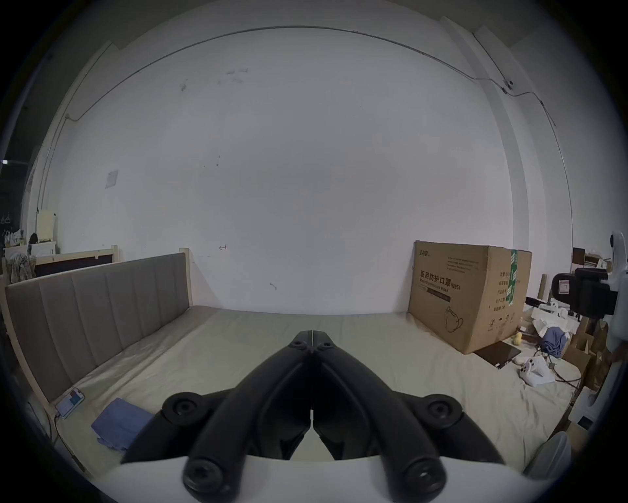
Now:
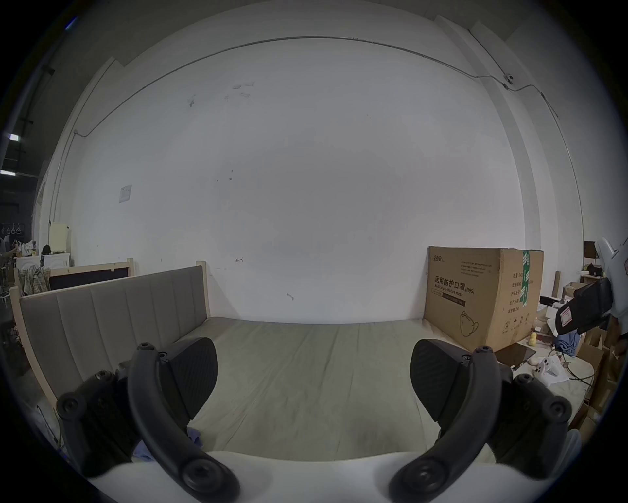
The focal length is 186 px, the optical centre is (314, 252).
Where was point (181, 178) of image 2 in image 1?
[167, 163]
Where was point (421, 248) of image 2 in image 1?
[408, 243]
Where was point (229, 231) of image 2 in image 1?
[213, 217]
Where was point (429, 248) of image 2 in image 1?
[415, 242]
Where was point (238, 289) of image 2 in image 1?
[221, 278]
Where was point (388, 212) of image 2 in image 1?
[376, 204]
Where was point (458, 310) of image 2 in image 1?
[443, 306]
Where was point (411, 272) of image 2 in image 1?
[397, 266]
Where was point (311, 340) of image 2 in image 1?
[293, 330]
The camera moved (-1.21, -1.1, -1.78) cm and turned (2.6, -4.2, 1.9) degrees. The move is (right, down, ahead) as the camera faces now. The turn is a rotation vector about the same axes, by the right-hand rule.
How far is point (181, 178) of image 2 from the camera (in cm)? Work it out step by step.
In image 1: (167, 163)
Lens distortion: too large to triangulate
Depth ≈ 111.3 cm
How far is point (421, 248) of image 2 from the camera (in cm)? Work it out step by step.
In image 1: (408, 243)
Lens distortion: too large to triangulate
Depth ≈ 111.4 cm
